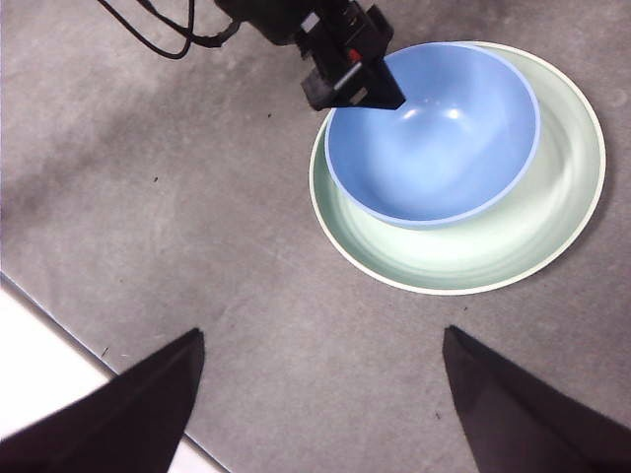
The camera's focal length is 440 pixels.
The photo places pixel (57, 289) at a depth of 405 mm.
The desk located at (197, 198) lies at roughly 396 mm from the camera.
The distance between the lens and the plate located at (474, 251) is 312 mm.
The distance from the camera to the bowl located at (433, 138) comes out to 354 mm.
